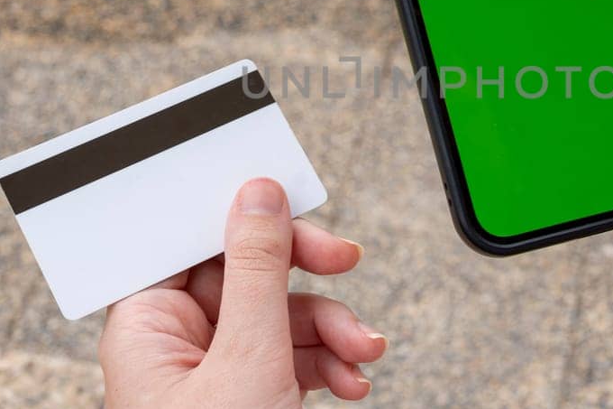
the black magnetic stripe on card at x=133, y=141 width estimate: 10 mm.
length estimate for the black magnetic stripe on card at x=133, y=141: 82 mm.
est. length of the white credit card at x=150, y=184: 83 mm.
